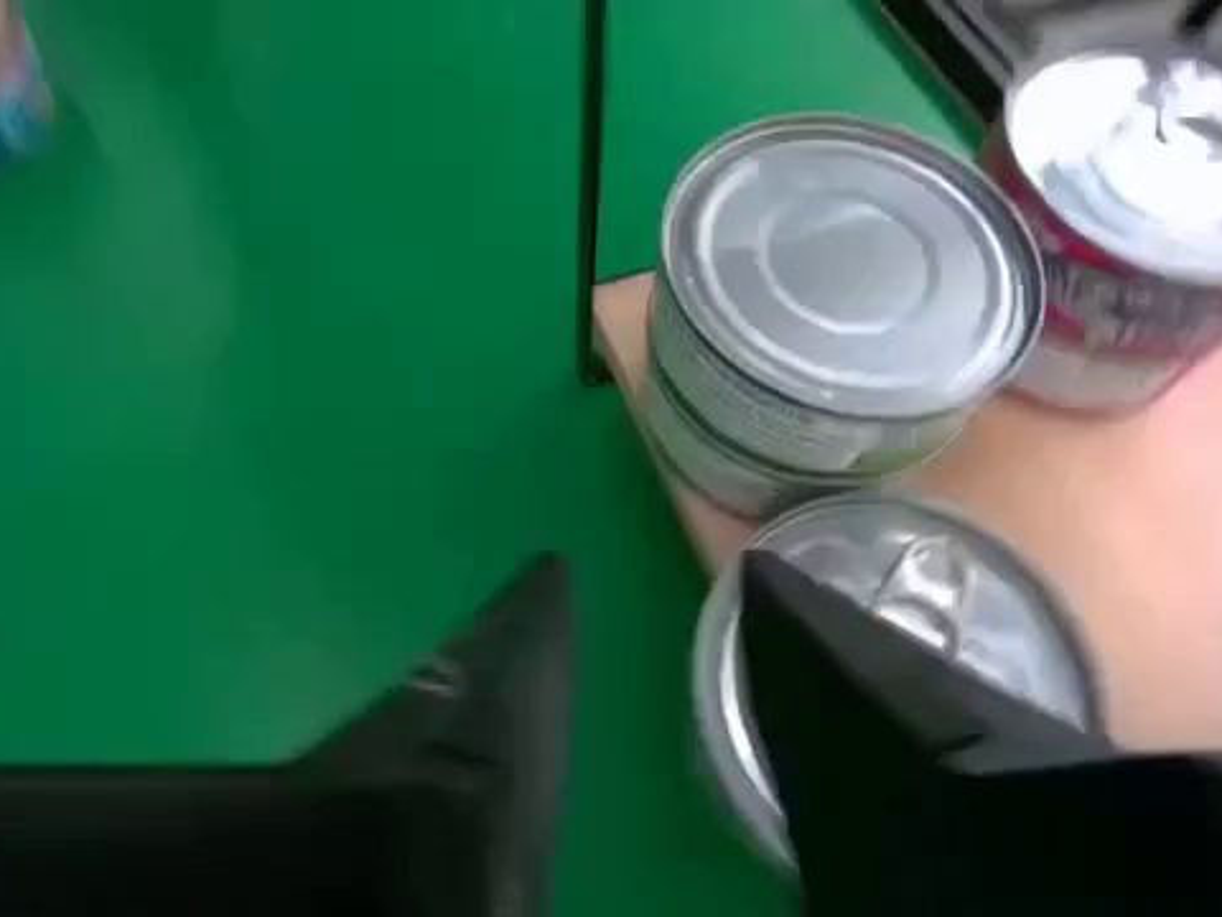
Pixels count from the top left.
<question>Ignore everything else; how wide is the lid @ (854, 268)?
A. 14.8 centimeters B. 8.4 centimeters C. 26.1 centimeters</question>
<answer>B</answer>
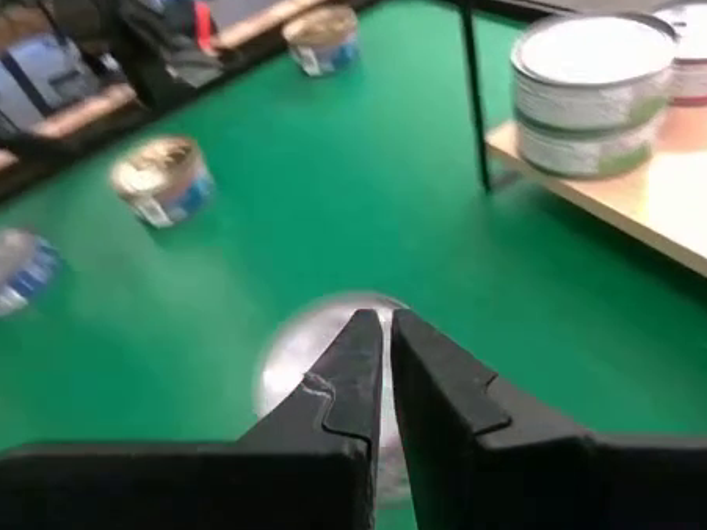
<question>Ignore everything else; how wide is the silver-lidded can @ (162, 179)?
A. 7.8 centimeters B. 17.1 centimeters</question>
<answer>A</answer>
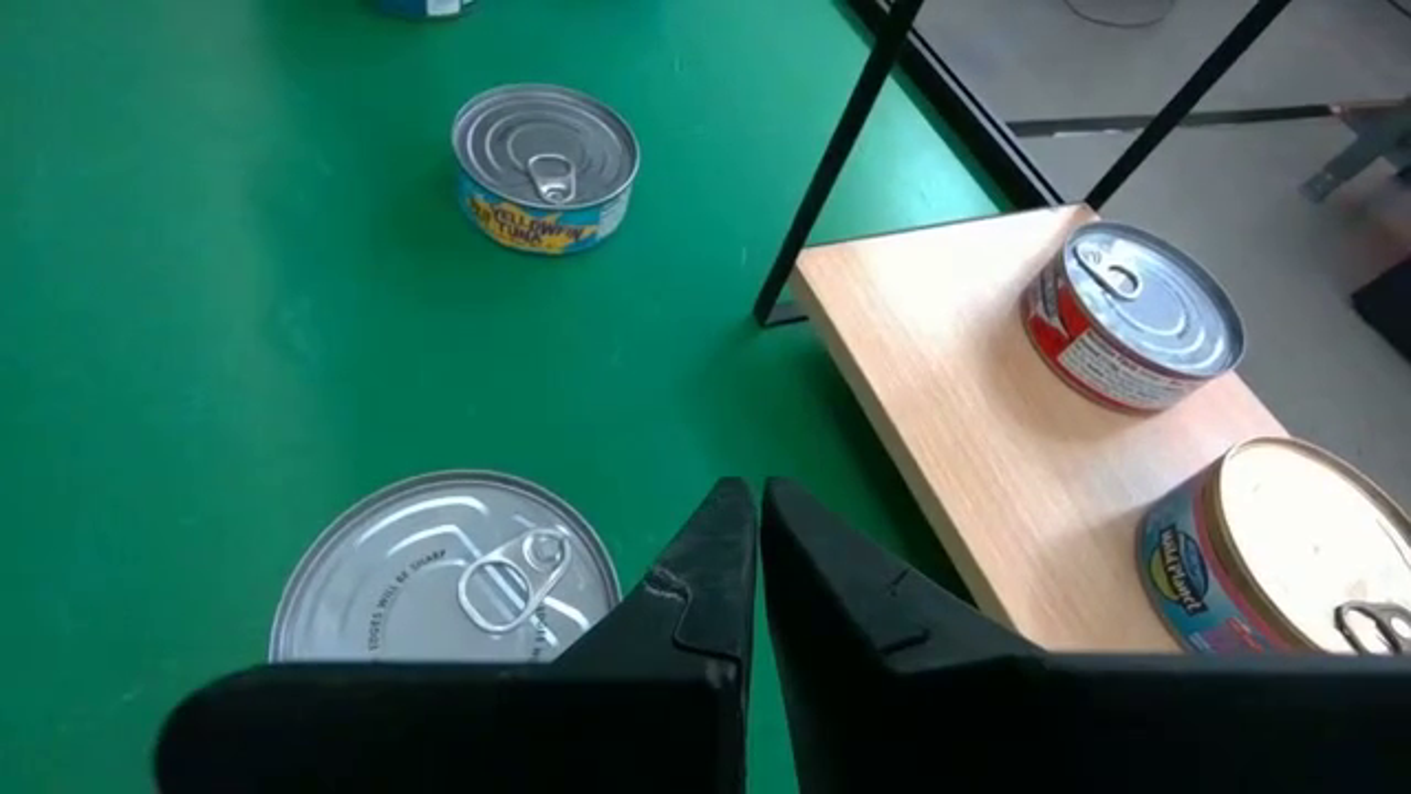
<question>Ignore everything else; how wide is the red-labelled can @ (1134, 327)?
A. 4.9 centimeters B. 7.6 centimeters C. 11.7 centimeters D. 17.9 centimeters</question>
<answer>B</answer>
